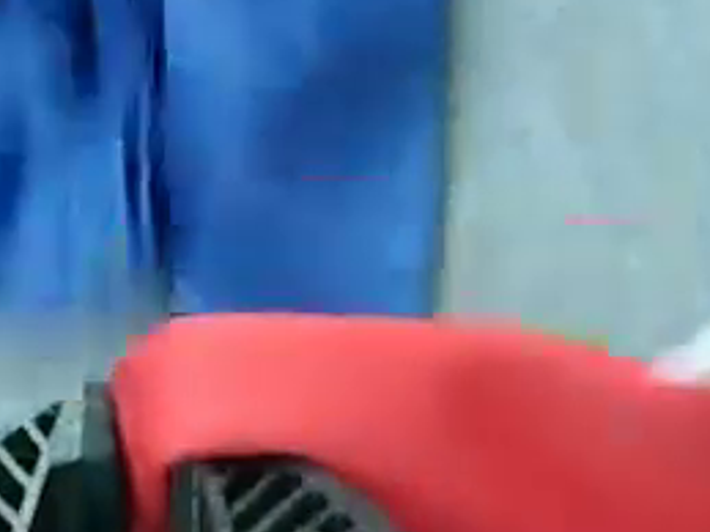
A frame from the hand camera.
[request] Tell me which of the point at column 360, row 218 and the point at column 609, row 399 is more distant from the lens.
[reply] point at column 360, row 218
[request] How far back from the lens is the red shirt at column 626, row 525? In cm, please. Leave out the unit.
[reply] 13.7
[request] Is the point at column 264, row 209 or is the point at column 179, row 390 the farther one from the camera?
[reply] point at column 264, row 209
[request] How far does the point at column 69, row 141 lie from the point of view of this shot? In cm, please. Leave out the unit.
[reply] 27.8
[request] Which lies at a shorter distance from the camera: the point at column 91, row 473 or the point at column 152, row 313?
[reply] point at column 91, row 473
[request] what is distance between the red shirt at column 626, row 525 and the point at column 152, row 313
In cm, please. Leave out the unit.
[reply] 15.1
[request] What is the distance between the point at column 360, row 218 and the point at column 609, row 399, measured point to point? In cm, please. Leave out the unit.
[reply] 13.9
